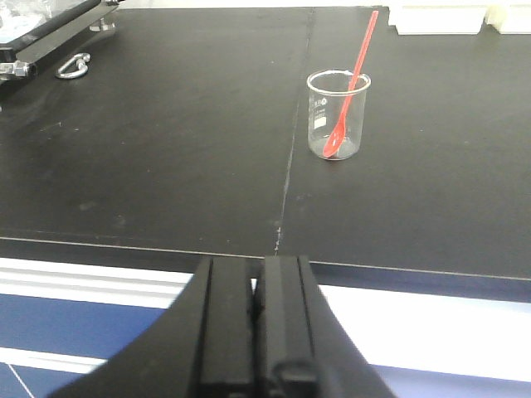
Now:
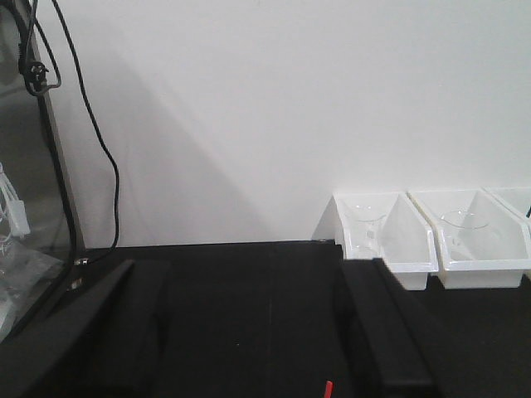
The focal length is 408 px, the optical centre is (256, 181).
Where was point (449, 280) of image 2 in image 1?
[506, 22]
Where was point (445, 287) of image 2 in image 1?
[501, 32]
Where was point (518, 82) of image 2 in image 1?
out of view
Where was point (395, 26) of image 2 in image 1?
out of view
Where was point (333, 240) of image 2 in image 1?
[379, 5]
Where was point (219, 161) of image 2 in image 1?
out of view
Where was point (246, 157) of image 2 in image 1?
out of view
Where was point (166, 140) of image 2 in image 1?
out of view
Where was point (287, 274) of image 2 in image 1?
[327, 25]
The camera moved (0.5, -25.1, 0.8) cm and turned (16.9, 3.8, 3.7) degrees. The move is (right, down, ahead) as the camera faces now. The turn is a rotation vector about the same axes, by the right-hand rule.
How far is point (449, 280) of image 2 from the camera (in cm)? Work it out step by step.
Match in image 1: (506, 22)
Lens distortion: small
Without the rotation = (506, 22) rotated by (-16.9, -3.8, -3.7) degrees = (449, 140)
Shift in y = 140 - 280 = -140 px
Pixels from centre = 140 - 181 = -41 px
Depth = (focal length × move down - pixels from centre × move ahead) / shift = (408 × (-25.1) - (-41) × 0.8) / (-140) = (-10240.8 - (-32.8)) / (-140) = -10208 / (-140) = 72.9 cm
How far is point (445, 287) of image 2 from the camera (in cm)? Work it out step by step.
Match in image 1: (501, 32)
Lens distortion: small
Without the rotation = (501, 32) rotated by (-16.9, -3.8, -3.7) degrees = (446, 148)
Shift in y = 148 - 287 = -139 px
Pixels from centre = 148 - 181 = -33 px
Depth = (focal length × move down - pixels from centre × move ahead) / shift = (408 × (-25.1) - (-33) × 0.8) / (-139) = (-10240.8 - (-26.4)) / (-139) = -10214.4 / (-139) = 73.5 cm
